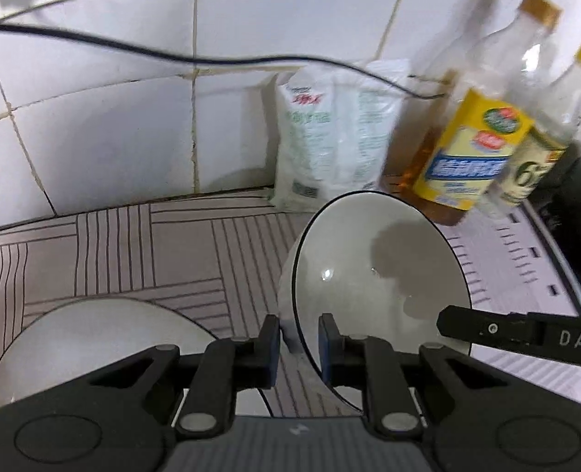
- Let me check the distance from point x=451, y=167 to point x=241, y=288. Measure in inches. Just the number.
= 8.4
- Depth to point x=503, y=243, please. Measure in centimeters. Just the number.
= 35.5
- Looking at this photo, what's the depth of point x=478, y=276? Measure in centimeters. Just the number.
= 32.1
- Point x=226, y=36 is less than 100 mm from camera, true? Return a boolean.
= false
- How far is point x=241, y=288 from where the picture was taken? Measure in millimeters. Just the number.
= 274
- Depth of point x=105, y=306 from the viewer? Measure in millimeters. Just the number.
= 194
